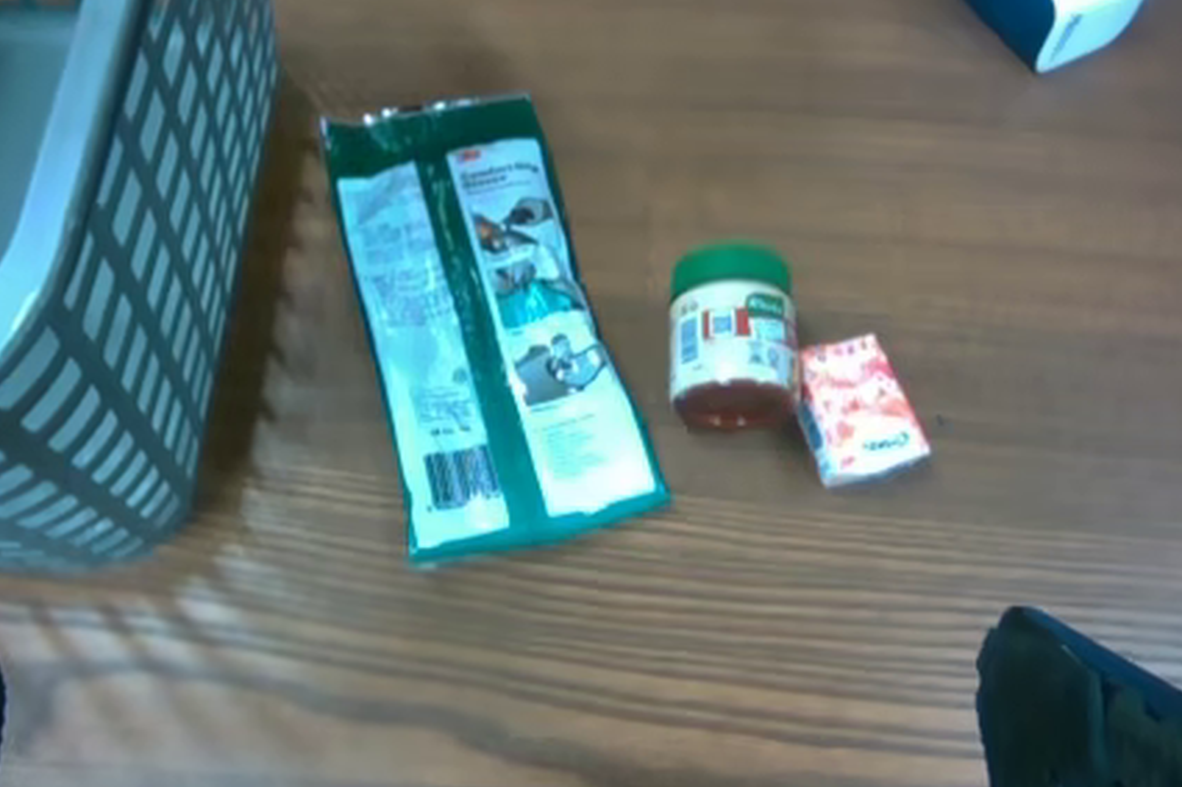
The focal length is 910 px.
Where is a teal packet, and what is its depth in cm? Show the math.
Pixel: (518, 429)
Edge pixels: (370, 346), (585, 300)
Span in the image = sqrt((585 - 370)**2 + (346 - 300)**2) = 220 px
Real span ~ 12.4 cm
Depth = focal length * real span / span in the image = 910 * 12.4 / 220 = 51.3 cm
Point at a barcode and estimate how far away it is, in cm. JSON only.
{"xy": [463, 474], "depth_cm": 47.3}
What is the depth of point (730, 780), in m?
0.427
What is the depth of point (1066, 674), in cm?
7.9
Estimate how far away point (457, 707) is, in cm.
43.8
